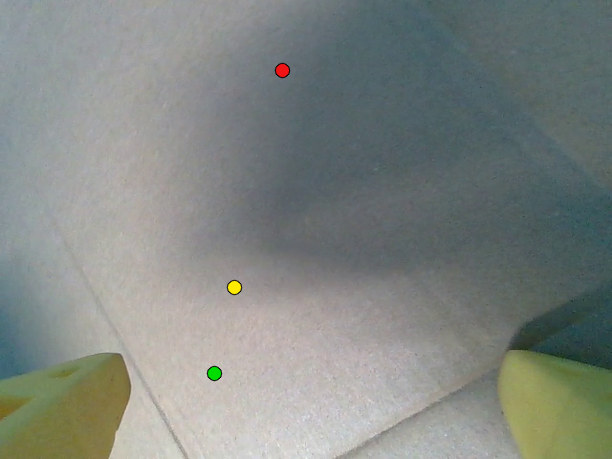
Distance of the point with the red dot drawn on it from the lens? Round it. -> around 12 cm
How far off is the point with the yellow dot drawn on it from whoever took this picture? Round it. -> around 13 cm
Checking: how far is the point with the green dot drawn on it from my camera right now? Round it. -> around 14 cm
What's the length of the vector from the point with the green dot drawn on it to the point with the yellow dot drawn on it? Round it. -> around 4 cm
